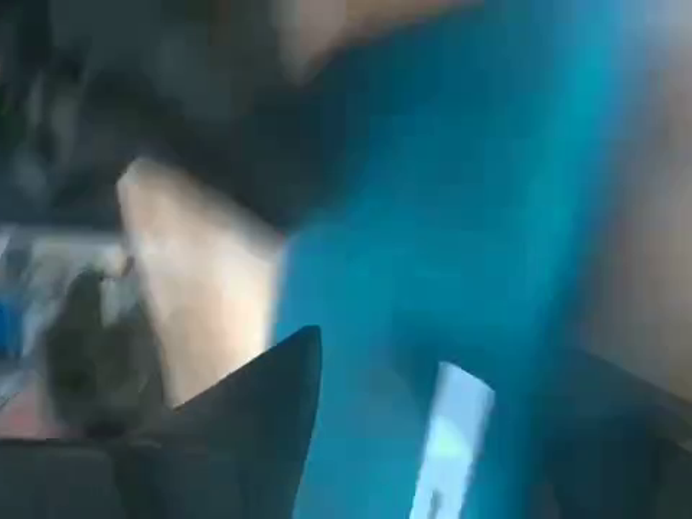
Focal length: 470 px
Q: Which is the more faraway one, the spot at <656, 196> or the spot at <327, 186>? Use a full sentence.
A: Between the spot at <656, 196> and the spot at <327, 186>, the object deeper in the scene is the spot at <327, 186>.
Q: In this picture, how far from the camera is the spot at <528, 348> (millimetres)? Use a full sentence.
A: From where the picture was taken, the spot at <528, 348> is about 91 mm away.
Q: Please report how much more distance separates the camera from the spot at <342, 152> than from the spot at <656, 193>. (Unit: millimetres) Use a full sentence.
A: Along the optical axis, the spot at <342, 152> is offset behind the spot at <656, 193> by 61 mm.
